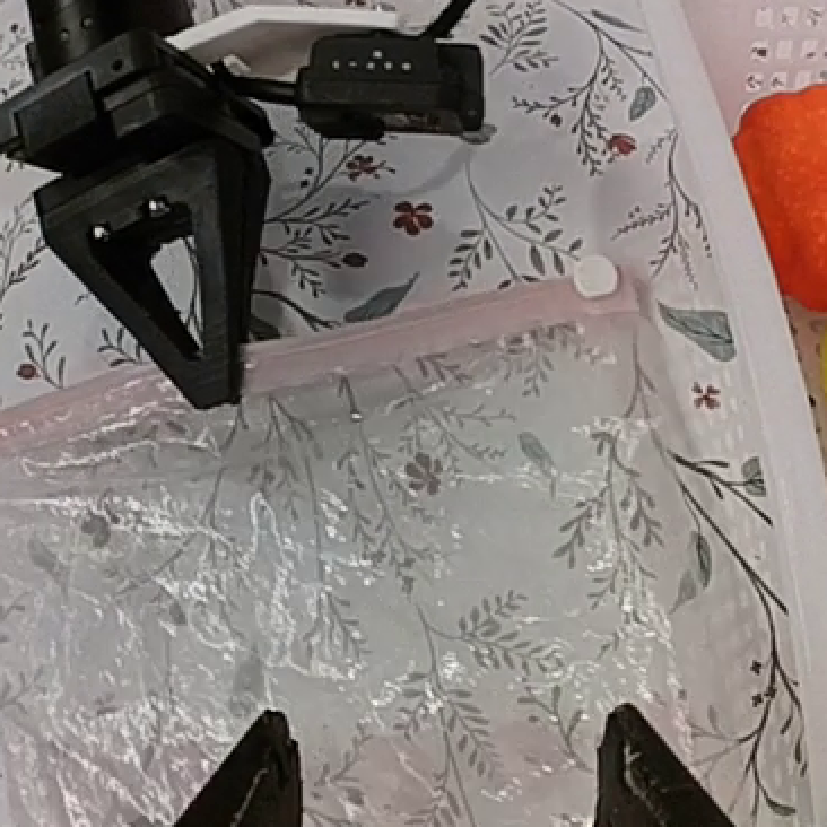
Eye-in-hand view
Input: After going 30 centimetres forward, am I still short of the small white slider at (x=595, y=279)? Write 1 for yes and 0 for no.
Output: 0
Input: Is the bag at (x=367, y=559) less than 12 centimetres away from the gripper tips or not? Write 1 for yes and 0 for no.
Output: 0
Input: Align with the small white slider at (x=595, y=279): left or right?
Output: right
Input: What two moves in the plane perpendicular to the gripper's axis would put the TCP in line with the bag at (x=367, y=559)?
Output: left 2.3 centimetres, down 8.3 centimetres
